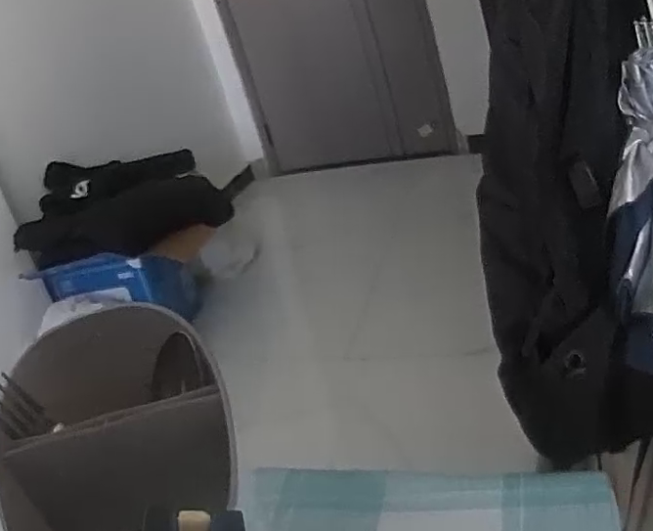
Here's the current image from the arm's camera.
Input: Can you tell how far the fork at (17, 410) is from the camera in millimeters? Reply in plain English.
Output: 246 millimetres.
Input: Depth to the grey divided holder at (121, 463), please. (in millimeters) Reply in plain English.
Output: Estimated at 241 millimetres.
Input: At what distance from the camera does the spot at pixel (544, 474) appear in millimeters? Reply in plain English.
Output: I'd estimate 348 millimetres.
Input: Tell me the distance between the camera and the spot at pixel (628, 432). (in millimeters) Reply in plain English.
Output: Maybe 476 millimetres.
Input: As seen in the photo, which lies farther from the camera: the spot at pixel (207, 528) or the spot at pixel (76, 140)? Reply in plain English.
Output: The spot at pixel (76, 140), it's more distant.
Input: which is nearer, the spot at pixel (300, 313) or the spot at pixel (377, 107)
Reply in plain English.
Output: The spot at pixel (300, 313) is nearer the lens.
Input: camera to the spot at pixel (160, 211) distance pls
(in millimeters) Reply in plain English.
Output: I'd estimate 1428 millimetres.
